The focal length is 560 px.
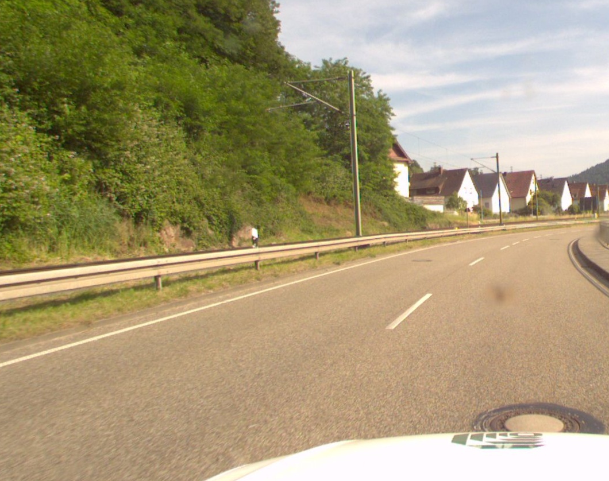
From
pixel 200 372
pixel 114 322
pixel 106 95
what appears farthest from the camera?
pixel 106 95

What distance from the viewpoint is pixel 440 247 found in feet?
101

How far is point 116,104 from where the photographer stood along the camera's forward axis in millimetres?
23221

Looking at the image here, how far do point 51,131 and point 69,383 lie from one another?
1846 cm

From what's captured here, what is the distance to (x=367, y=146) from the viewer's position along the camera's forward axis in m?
53.4

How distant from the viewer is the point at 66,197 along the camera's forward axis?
21.7 meters

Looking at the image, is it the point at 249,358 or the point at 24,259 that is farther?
the point at 24,259

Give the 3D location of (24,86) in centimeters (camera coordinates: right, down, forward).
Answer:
(-842, -498, 2182)

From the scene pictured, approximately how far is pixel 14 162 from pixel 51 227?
2210 millimetres

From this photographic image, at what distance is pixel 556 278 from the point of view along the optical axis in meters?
13.6

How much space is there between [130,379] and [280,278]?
923 cm

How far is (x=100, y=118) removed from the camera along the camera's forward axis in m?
22.0

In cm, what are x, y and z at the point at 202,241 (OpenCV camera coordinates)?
(-402, 2, 2751)

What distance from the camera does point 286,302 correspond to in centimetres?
1145

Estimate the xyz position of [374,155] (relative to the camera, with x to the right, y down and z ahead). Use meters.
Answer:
(6.82, -7.97, 53.39)

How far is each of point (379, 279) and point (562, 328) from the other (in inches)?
316

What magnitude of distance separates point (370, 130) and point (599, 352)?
50761 mm

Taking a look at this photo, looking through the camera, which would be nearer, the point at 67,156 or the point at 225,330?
the point at 225,330

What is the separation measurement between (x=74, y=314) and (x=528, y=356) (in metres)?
6.55

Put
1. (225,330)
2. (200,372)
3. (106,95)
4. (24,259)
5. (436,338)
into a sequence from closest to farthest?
(200,372) < (436,338) < (225,330) < (24,259) < (106,95)

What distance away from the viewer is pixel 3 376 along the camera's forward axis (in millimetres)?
6877

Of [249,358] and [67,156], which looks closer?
[249,358]

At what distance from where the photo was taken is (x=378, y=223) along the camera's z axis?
158 feet
